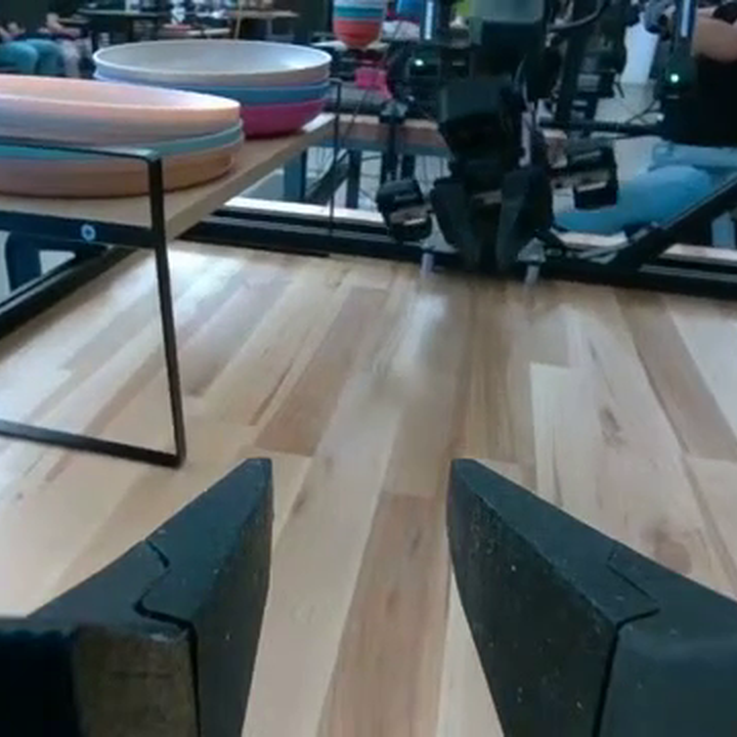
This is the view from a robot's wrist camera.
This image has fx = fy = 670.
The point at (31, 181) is 158 mm above the tabletop.
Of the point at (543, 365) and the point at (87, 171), the point at (87, 171) is higher.
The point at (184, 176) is 155 mm above the tabletop.
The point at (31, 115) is 189 mm above the tabletop.
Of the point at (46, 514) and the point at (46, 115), the point at (46, 514) is lower.
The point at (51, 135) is 180 mm above the tabletop.
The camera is 241 mm above the tabletop.
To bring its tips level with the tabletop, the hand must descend 171 mm.
